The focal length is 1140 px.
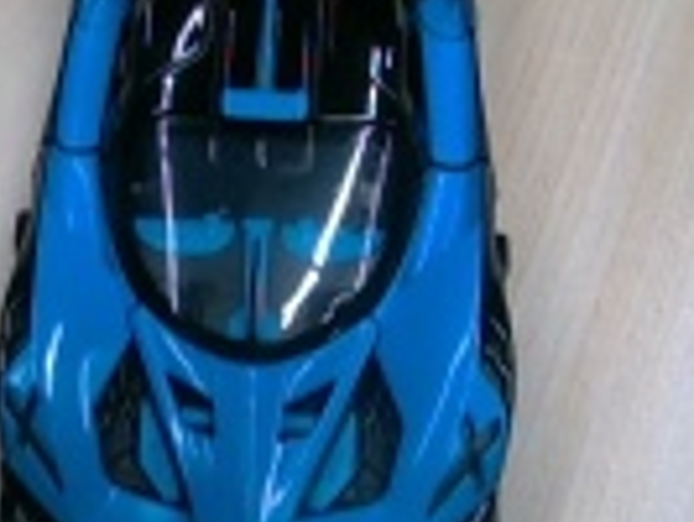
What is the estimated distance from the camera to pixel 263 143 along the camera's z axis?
0.512 ft

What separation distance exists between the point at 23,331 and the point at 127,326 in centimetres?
1.4

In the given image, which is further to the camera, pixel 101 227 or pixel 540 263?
pixel 540 263

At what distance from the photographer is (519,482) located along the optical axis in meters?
0.164

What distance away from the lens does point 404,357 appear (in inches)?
5.79

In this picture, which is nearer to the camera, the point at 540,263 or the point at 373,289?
the point at 373,289

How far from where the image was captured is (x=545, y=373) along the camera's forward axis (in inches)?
6.79

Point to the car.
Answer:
[258,227]

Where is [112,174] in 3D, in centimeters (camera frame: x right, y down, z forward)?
(-3.3, -1.2, 15.4)

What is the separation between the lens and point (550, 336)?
17.6 cm

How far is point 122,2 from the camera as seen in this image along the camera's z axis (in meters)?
0.169

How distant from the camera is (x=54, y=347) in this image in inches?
5.62

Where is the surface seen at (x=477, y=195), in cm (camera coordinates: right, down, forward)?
(1.7, -0.9, 16.0)

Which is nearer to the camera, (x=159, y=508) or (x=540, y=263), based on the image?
(x=159, y=508)

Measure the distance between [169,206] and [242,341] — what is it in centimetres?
2.2

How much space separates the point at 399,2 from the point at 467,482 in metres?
0.071

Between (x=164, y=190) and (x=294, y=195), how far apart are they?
0.70 inches

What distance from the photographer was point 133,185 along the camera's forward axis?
0.153 m
